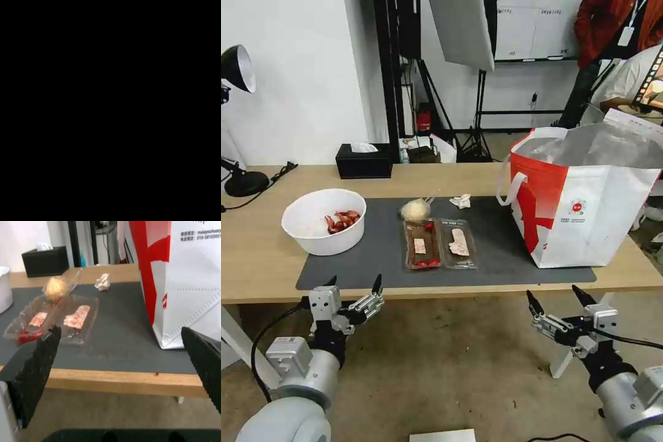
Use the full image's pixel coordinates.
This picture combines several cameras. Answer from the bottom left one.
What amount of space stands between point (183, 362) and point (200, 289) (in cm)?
10.2

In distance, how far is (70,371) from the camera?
0.977ft

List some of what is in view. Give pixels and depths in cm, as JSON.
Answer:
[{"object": "tray", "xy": [55, 319], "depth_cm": 42.7}]

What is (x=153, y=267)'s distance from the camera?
0.278 meters

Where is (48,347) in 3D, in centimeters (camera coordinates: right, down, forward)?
(-4.4, 0.8, 10.4)

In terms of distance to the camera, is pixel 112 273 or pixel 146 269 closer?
pixel 146 269

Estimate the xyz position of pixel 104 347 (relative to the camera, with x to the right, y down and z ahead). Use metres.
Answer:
(-0.014, 0.027, 0.336)

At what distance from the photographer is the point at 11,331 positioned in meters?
0.376

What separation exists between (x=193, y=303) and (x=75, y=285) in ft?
1.548

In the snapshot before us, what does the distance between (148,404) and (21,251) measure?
3.766 ft

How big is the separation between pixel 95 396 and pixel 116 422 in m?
0.236

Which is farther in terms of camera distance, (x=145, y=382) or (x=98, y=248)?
(x=98, y=248)

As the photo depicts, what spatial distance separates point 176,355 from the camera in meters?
0.292

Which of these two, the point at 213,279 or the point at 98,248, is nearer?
the point at 213,279

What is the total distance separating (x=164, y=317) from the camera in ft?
0.927

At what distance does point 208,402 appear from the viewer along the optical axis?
1.078 meters

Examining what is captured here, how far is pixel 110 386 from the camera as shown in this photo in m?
0.276

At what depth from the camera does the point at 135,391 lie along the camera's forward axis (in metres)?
0.269
